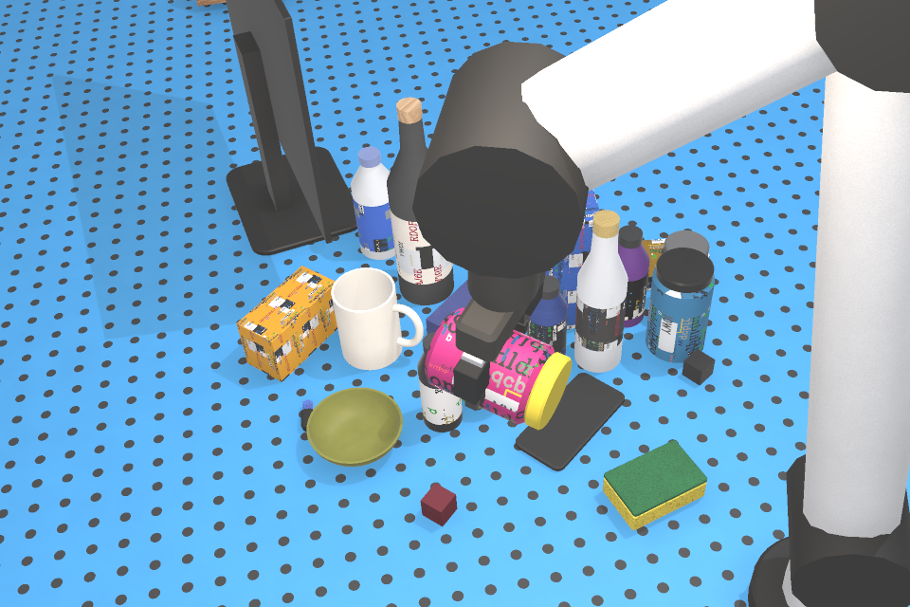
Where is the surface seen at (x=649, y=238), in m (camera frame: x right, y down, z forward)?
(0.280, -0.093, 1.496)

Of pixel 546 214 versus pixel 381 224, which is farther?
pixel 381 224

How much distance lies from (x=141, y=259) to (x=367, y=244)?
0.337 metres

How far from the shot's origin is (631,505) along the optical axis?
44.86 inches

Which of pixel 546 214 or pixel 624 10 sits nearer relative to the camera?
pixel 546 214

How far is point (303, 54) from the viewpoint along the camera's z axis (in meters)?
1.900

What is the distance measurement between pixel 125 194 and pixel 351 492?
27.48 inches

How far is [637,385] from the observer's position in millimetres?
1304

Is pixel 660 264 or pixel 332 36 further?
pixel 332 36

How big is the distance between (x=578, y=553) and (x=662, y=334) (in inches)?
12.09

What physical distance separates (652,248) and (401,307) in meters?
0.380

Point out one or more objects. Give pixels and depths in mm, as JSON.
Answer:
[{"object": "bottle", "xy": [412, 252], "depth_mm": 1357}, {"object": "cube", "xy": [698, 367], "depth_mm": 1284}]

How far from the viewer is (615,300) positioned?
1.235 m

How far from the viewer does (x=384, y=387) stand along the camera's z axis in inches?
52.11

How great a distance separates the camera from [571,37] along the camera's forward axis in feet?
6.209

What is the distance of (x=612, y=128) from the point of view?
63.1 centimetres

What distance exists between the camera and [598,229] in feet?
3.860

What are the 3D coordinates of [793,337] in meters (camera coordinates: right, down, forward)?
(0.439, 0.044, 1.347)
